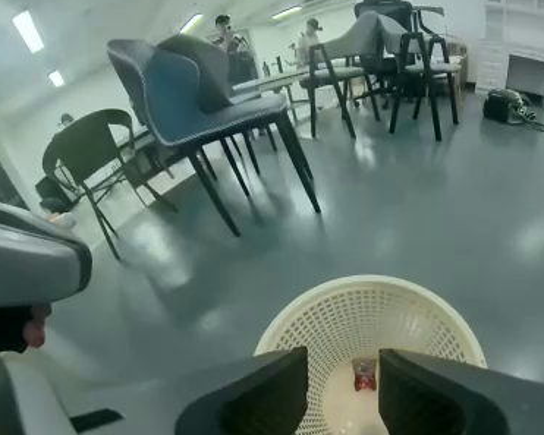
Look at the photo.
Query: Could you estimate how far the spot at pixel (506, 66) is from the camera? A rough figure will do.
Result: approx. 152 centimeters
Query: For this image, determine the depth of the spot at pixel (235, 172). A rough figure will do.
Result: approx. 118 centimeters
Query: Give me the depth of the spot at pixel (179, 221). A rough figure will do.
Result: approx. 131 centimeters
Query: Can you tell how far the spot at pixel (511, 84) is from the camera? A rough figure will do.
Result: approx. 182 centimeters
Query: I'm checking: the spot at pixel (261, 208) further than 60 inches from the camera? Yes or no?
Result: no
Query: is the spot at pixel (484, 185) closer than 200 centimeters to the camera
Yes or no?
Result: yes
